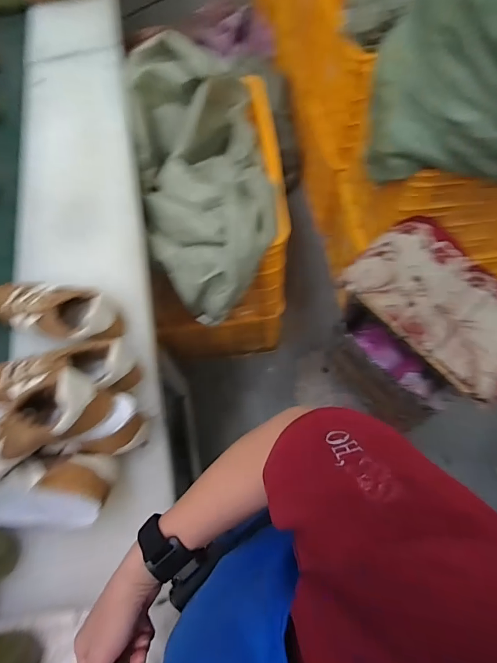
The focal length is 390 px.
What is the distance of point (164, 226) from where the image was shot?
911 millimetres

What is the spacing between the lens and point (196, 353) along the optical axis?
1.306m

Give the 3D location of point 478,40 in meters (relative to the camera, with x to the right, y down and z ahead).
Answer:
(0.375, -0.473, 0.633)

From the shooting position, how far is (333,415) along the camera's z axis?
0.323m

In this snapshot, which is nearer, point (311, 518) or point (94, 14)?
point (311, 518)

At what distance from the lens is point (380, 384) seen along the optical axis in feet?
3.468

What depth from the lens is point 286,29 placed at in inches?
67.29

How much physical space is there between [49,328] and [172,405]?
66.6cm

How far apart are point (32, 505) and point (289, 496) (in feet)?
1.319

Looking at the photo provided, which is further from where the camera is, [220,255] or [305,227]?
[305,227]

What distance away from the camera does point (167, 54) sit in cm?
96.9

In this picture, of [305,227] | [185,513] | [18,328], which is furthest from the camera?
[305,227]

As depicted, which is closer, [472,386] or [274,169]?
[472,386]

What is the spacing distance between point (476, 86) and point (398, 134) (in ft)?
0.558

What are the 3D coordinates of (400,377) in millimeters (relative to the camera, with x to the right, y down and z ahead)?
(428, 129, 1098)

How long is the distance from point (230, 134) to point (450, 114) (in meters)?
0.533

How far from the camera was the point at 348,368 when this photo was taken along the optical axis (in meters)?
1.198

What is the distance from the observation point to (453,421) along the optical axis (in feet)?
4.492

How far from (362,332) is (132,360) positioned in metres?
0.701

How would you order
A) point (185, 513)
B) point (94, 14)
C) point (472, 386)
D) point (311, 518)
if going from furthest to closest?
1. point (94, 14)
2. point (472, 386)
3. point (185, 513)
4. point (311, 518)

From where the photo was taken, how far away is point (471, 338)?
0.818 meters

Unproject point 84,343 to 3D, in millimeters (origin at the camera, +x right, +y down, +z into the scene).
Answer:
(-260, 19, 617)

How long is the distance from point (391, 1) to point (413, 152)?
0.461m
